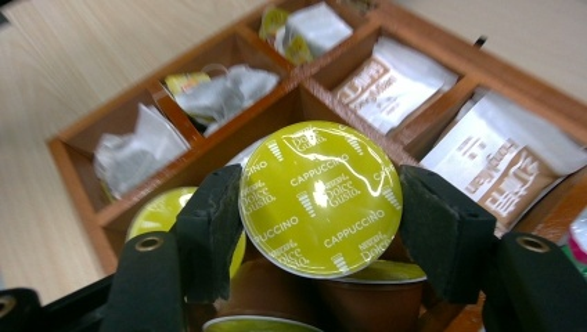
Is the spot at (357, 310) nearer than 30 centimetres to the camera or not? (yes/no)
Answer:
yes
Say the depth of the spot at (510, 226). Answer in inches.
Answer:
5 inches
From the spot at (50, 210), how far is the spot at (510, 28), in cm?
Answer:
36 centimetres
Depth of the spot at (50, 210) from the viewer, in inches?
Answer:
8 inches
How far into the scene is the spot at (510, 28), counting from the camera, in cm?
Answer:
23 centimetres
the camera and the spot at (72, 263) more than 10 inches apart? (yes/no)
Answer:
no
